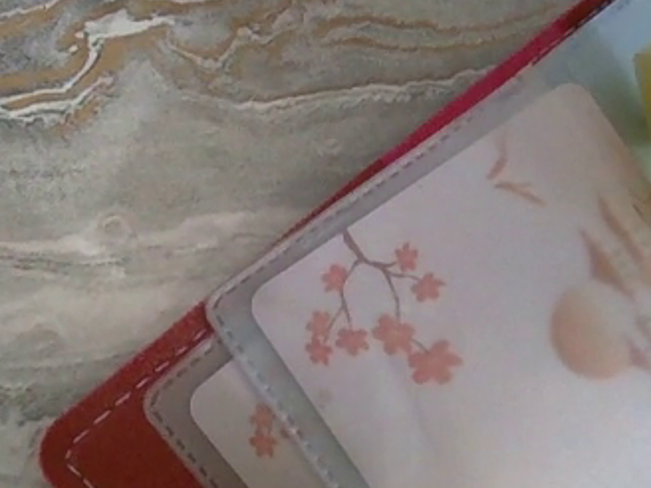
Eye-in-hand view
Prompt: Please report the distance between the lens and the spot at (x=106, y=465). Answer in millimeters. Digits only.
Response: 90

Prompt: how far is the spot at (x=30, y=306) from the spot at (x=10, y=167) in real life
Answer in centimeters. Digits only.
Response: 1.7

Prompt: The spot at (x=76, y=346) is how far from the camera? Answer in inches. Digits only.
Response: 3.7

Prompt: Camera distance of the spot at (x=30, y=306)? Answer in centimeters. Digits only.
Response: 9.3

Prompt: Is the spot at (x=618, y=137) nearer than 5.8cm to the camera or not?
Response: Nope

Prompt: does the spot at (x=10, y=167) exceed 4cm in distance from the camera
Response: Yep

